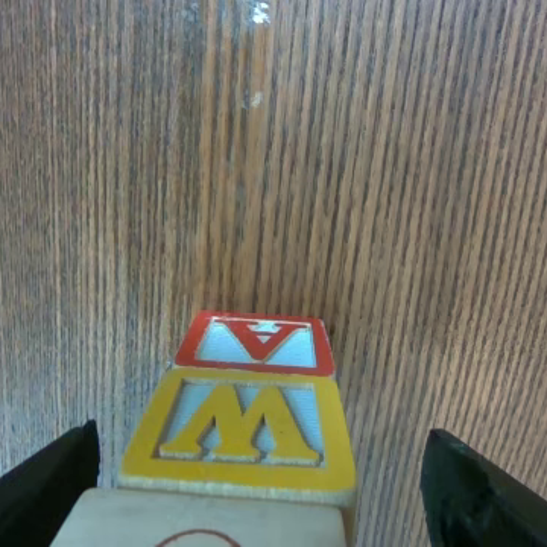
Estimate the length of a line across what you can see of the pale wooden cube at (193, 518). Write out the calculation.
Real size ~ 3.0 cm
Opposite edges: (67, 518), (341, 518)
Size in pixels = 341 - 67 = 274 px
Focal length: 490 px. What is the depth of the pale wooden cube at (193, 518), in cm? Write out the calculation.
Distance = focal length * real size / size in pixels = 490 * 3.0 / 274 = 5.4 cm
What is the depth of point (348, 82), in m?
0.10
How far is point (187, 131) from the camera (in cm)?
10.7
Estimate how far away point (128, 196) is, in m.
0.11
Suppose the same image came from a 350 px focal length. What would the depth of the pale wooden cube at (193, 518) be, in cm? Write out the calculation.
Distance = focal length * real size / size in pixels = 350 * 3.0 / 274 = 3.8 cm
